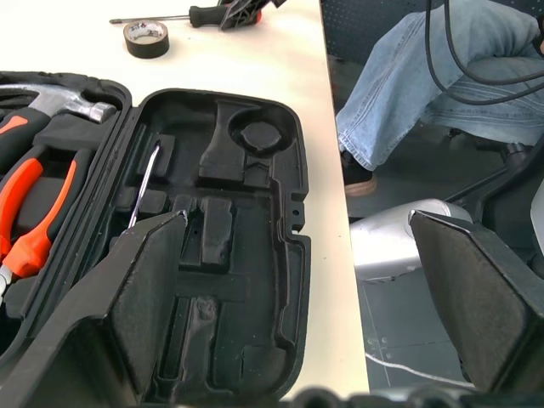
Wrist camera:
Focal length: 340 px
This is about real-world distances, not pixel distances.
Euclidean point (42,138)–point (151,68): 0.137 meters
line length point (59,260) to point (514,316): 0.221 meters
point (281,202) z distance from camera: 0.247 meters
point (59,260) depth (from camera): 0.200 meters
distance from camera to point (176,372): 0.180 meters
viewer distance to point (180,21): 0.409 meters
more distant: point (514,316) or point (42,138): point (42,138)
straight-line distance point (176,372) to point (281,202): 0.128 meters
